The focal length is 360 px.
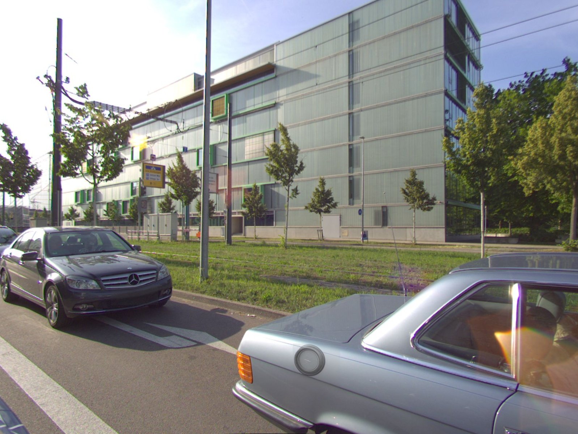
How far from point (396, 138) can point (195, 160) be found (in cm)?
3399

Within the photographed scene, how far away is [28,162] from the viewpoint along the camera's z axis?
62.0ft

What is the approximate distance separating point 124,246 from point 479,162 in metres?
12.5

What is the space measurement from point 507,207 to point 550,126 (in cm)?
1145

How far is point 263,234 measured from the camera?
50343 mm

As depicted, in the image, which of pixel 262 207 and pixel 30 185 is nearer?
pixel 30 185

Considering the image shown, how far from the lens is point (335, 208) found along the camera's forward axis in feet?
125

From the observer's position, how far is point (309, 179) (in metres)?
45.8

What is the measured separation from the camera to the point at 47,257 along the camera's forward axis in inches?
220

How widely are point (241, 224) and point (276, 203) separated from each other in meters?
10.2

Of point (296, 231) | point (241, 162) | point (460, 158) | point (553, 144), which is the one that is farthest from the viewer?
point (241, 162)

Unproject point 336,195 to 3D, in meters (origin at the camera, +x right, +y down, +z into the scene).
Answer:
(5.61, -2.48, 43.32)

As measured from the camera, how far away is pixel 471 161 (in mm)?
13605

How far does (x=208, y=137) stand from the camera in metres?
8.02

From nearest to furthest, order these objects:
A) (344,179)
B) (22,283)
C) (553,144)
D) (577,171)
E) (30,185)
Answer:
(22,283)
(30,185)
(553,144)
(577,171)
(344,179)

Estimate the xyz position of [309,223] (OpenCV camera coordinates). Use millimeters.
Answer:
(2579, 762, 45609)

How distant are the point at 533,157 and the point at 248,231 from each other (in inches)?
1413

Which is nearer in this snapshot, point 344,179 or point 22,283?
point 22,283

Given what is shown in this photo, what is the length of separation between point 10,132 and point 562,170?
3370 cm

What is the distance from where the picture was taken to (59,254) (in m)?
6.51

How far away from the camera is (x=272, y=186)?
1952 inches

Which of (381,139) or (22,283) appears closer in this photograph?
(22,283)

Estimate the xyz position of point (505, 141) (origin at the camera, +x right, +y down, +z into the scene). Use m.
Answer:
(7.98, -2.70, 13.67)
